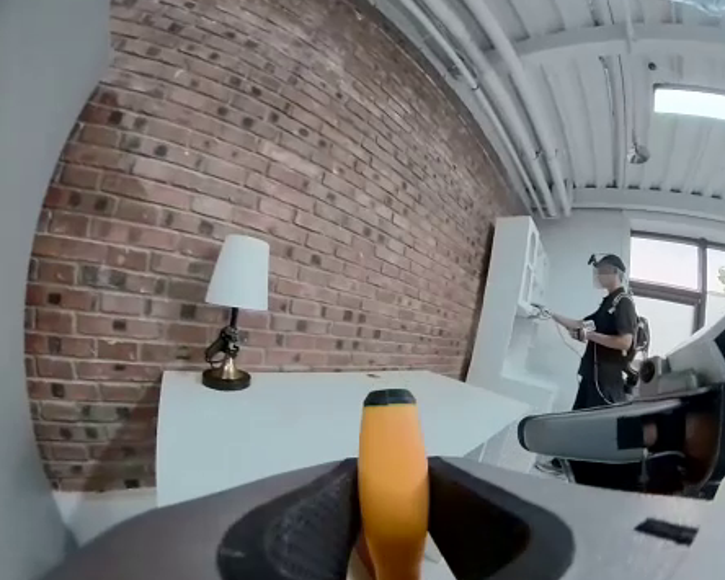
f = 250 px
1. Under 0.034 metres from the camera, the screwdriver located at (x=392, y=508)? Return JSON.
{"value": false}
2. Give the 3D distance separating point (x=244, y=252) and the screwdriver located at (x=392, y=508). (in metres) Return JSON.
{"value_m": 0.633}
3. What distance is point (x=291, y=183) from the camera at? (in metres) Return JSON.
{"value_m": 0.830}
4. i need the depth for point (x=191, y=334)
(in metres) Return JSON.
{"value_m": 0.646}
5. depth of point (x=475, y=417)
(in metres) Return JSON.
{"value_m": 0.668}
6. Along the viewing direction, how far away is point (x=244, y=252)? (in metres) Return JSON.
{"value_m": 0.598}
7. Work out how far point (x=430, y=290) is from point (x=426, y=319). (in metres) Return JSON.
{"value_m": 0.170}
